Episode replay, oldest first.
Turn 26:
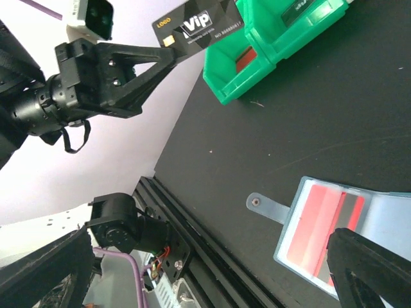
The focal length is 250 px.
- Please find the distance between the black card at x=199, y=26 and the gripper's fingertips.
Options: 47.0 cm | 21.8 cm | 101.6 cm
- 21.8 cm
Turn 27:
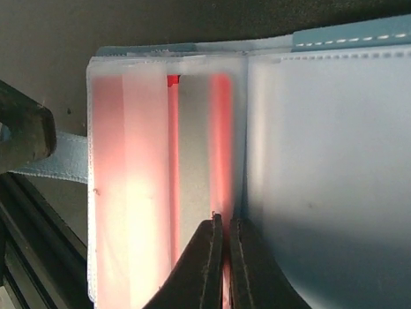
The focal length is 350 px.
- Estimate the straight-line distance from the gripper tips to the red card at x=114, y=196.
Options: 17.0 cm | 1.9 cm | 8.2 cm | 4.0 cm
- 4.0 cm
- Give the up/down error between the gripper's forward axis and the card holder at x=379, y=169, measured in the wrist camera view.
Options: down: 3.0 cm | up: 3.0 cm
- up: 3.0 cm
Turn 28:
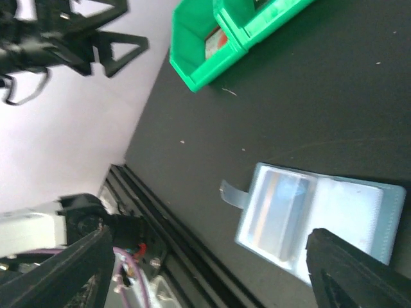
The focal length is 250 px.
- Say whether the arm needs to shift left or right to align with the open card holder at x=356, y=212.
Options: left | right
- right
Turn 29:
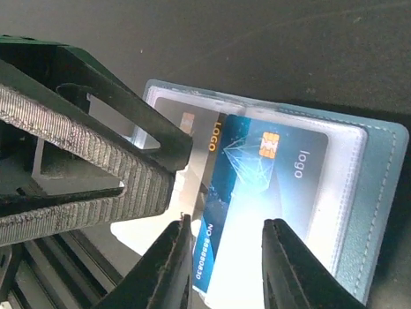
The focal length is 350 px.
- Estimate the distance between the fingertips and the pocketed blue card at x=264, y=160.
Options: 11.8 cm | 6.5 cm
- 6.5 cm
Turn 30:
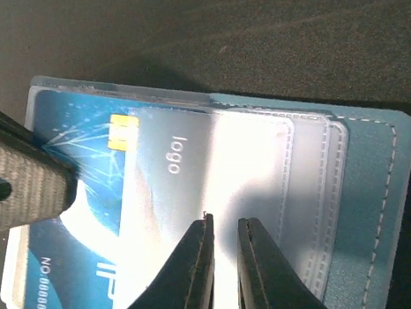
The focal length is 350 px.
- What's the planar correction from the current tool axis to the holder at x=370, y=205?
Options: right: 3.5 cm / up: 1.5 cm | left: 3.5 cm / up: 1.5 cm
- right: 3.5 cm / up: 1.5 cm
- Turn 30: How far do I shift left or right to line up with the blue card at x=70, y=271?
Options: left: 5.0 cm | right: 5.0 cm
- left: 5.0 cm
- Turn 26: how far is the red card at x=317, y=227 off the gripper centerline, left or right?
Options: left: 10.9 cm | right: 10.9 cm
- right: 10.9 cm
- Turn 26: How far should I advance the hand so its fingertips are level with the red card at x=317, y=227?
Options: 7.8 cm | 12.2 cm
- 12.2 cm
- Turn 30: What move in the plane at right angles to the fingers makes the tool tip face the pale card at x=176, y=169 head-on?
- left: 1.5 cm / up: 1.3 cm
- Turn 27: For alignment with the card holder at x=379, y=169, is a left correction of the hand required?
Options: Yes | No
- No
